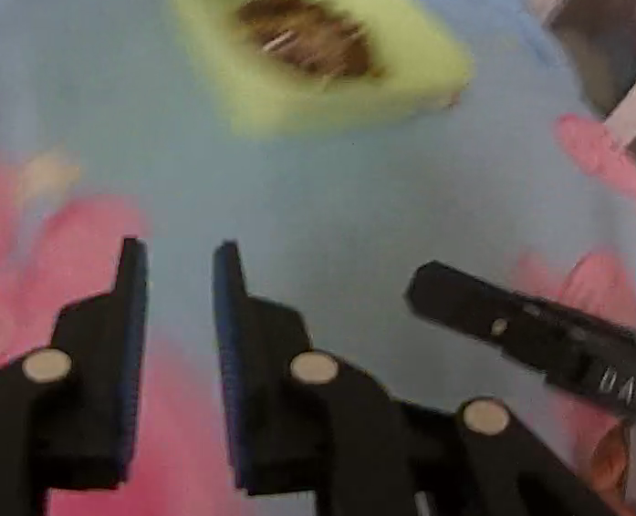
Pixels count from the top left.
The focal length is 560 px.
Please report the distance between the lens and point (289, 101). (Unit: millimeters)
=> Approximately 271 mm
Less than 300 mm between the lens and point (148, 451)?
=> Yes
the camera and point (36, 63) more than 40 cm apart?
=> No
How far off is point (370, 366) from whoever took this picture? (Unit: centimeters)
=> Approximately 25.4 cm
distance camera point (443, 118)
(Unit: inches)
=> Approximately 15.8 in
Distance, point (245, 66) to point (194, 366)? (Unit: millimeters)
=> Approximately 139 mm
